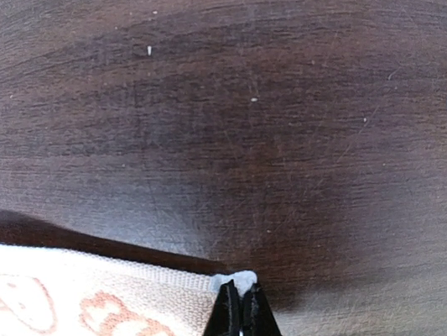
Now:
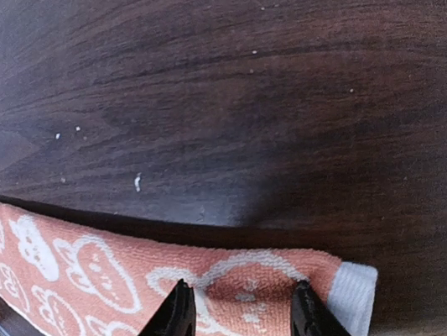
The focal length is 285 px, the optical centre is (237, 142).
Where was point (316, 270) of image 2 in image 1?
moved
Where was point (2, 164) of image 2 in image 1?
out of view
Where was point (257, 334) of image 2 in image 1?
out of view
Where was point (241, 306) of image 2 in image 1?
out of view
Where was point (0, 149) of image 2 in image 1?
out of view
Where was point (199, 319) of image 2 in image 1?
out of view
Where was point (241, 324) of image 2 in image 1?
out of view
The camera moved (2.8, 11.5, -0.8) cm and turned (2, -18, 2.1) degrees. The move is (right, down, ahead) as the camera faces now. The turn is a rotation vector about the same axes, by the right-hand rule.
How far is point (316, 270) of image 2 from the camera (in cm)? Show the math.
In image 1: it moved, so can't triangulate
Depth ≈ 8.8 cm
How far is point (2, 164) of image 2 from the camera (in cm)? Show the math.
In image 1: out of view, so can't triangulate
Depth ≈ 18.1 cm
